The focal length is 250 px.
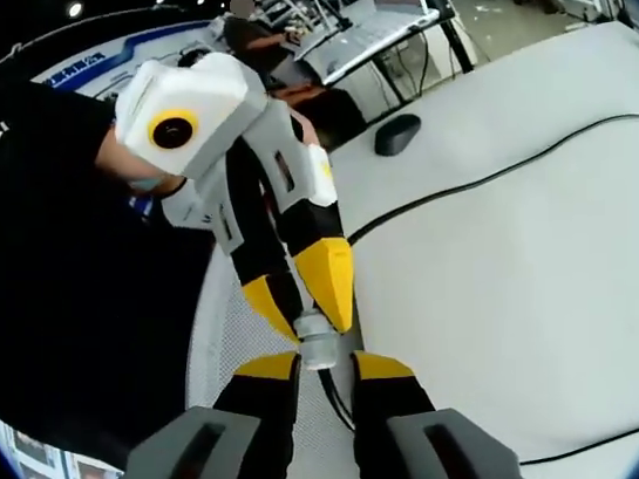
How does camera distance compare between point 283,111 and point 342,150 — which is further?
point 342,150

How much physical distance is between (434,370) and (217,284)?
0.827 feet

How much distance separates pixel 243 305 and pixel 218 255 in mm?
66

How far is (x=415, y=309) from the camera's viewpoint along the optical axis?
9.72 inches

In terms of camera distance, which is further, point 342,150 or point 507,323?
point 342,150

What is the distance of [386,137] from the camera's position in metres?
0.368

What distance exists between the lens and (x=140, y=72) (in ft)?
0.300

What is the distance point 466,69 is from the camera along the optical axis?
44.4cm

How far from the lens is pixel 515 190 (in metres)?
0.221

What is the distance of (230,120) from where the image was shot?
0.378ft

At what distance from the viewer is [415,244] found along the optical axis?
0.285 m

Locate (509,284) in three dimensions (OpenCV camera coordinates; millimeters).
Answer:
(187, 45, 190)

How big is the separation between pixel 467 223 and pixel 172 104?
29.2cm

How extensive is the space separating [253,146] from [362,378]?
0.422ft

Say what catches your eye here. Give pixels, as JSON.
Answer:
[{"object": "cable", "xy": [335, 401]}]

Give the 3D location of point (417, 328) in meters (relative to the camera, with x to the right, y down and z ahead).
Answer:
(0.103, 0.094, 0.235)

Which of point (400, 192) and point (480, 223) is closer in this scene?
point (480, 223)

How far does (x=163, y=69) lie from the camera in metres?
0.082
